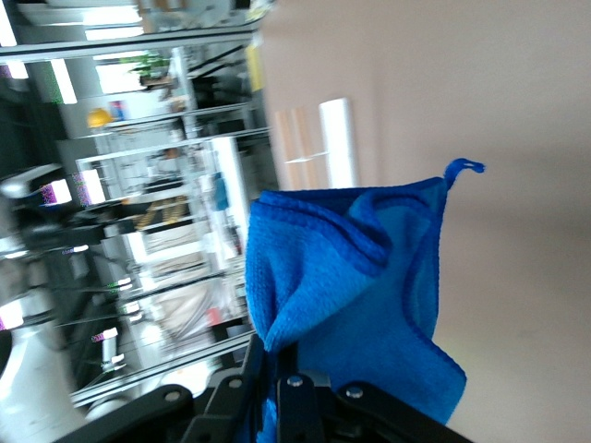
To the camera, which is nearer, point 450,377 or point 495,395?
point 450,377

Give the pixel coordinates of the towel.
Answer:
[355, 296]

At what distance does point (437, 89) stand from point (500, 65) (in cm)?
11.1

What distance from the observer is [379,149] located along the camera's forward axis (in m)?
0.72

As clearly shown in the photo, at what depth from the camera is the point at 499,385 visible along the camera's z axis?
1.828 feet

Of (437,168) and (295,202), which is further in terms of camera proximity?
(437,168)

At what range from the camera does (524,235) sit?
1.502ft

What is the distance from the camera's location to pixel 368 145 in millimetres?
745

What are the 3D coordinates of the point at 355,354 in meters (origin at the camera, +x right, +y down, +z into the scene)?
(0.025, 0.058, 0.157)

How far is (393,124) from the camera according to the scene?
2.139 feet

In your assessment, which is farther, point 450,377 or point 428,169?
point 428,169

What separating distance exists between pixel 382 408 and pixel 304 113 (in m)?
0.99

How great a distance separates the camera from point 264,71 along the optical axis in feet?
4.18

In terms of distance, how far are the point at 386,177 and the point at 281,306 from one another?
60.9 centimetres

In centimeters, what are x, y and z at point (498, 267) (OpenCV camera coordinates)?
(28.6, 6.3, 50.6)

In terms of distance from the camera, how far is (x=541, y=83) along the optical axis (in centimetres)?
39.2

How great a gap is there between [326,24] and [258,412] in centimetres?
84.2

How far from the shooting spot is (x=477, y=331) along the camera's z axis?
0.57 m
